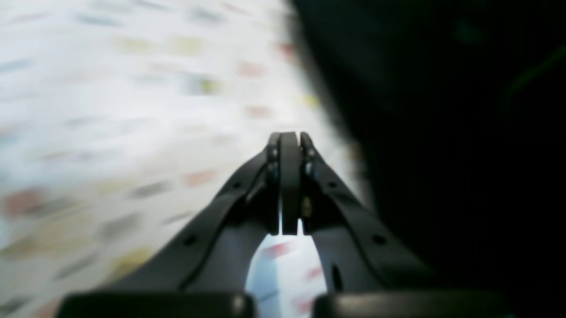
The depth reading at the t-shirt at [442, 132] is 16.2 cm.
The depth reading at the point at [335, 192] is 8.3 cm.
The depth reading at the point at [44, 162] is 11.7 cm.
